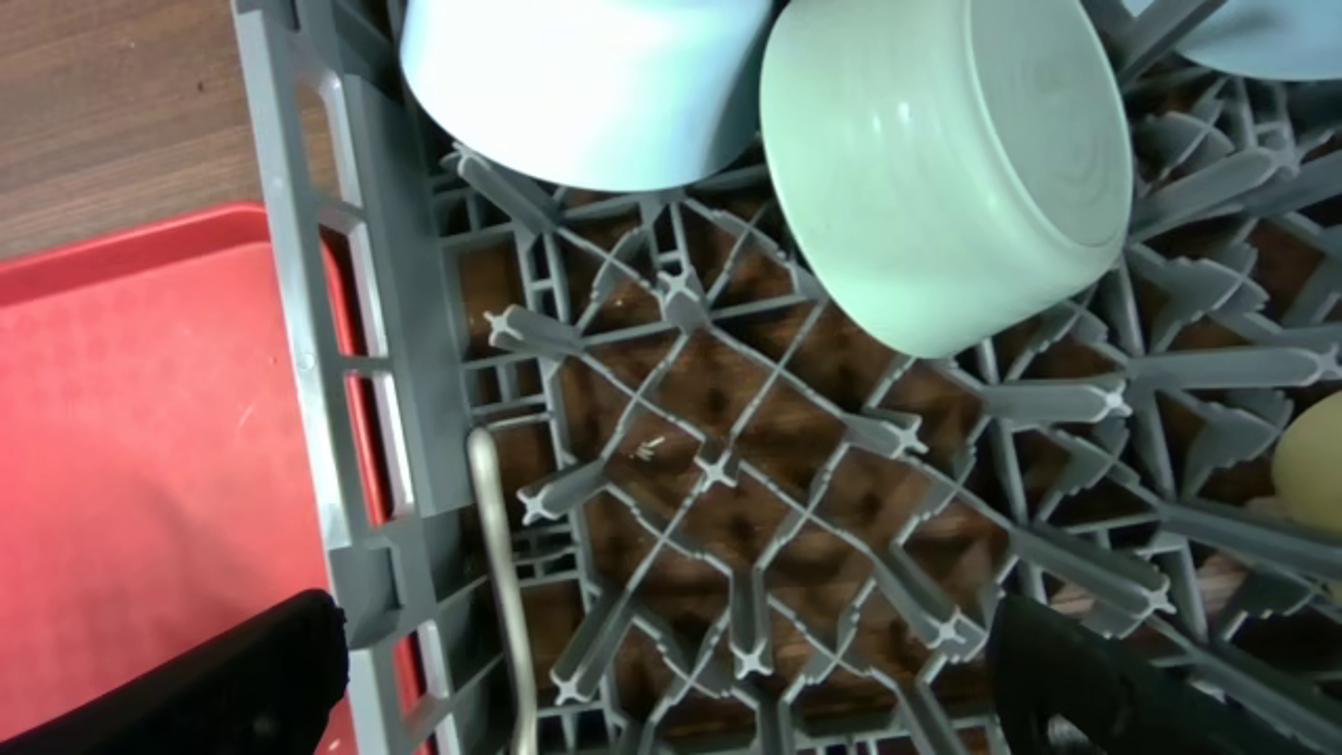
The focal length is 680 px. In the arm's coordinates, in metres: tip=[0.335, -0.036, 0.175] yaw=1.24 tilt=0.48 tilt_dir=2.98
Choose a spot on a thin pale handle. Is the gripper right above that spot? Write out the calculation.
Thin pale handle: at (506, 577)
Going straight down, the gripper lands at: (704, 483)
Offset right in the image ~ -0.073 m
Offset up in the image ~ -0.034 m
Image right, in the arm's axes = (cos(yaw), sin(yaw)) = (cos(1.24), sin(1.24)) = (0.325, 0.946)
Image up, in the arm's axes = (-sin(yaw), cos(yaw)) = (-0.946, 0.325)
Move = offset right * image right + offset up * image up = -0.073 * (0.325, 0.946) + (-0.034) * (-0.946, 0.325) = (0.008, -0.080) m
New position = tip + move = (0.335, -0.036) + (0.008, -0.080) = (0.343, -0.116) m
Length of the move = sqrt(0.008**2 + (-0.080)**2) = 0.080 m
Lined up (within 0.02 m)? 0.080 >= 0.02, so no
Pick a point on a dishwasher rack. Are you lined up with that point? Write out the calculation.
Dishwasher rack: at (713, 454)
Going straight down, the gripper lands at: (704, 483)
Offset right in the image ~ 0.004 m
Offset up in the image ~ 0.011 m
Image right, in the arm's axes = (cos(yaw), sin(yaw)) = (cos(1.24), sin(1.24)) = (0.325, 0.946)
Image up, in the arm's axes = (-sin(yaw), cos(yaw)) = (-0.946, 0.325)
Move = offset right * image right + offset up * image up = 0.004 * (0.325, 0.946) + 0.011 * (-0.946, 0.325) = (-0.009, 0.007) m
New position = tip + move = (0.335, -0.036) + (-0.009, 0.007) = (0.326, -0.029) m
Length of the move = sqrt((-0.009)**2 + 0.007**2) = 0.011 m
Lined up (within 0.02 m)? 0.011 < 0.02, so yes
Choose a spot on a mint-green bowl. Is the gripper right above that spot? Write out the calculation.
Mint-green bowl: at (955, 156)
Going straight down, the gripper lands at: (704, 483)
Offset right in the image ~ 0.061 m
Offset up in the image ~ 0.088 m
Image right, in the arm's axes = (cos(yaw), sin(yaw)) = (cos(1.24), sin(1.24)) = (0.325, 0.946)
Image up, in the arm's axes = (-sin(yaw), cos(yaw)) = (-0.946, 0.325)
Move = offset right * image right + offset up * image up = 0.061 * (0.325, 0.946) + 0.088 * (-0.946, 0.325) = (-0.063, 0.086) m
New position = tip + move = (0.335, -0.036) + (-0.063, 0.086) = (0.272, 0.050) m
Length of the move = sqrt((-0.063)**2 + 0.086**2) = 0.107 m
Lined up (within 0.02 m)? 0.107 >= 0.02, so no
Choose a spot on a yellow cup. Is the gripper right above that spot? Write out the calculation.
Yellow cup: at (1315, 472)
Going straight down, the gripper lands at: (704, 483)
Offset right in the image ~ 0.192 m
Offset up in the image ~ 0.010 m
Image right, in the arm's axes = (cos(yaw), sin(yaw)) = (cos(1.24), sin(1.24)) = (0.325, 0.946)
Image up, in the arm's axes = (-sin(yaw), cos(yaw)) = (-0.946, 0.325)
Move = offset right * image right + offset up * image up = 0.192 * (0.325, 0.946) + 0.010 * (-0.946, 0.325) = (0.053, 0.185) m
New position = tip + move = (0.335, -0.036) + (0.053, 0.185) = (0.388, 0.149) m
Length of the move = sqrt(0.053**2 + 0.185**2) = 0.192 m
Lined up (within 0.02 m)? 0.192 >= 0.02, so no
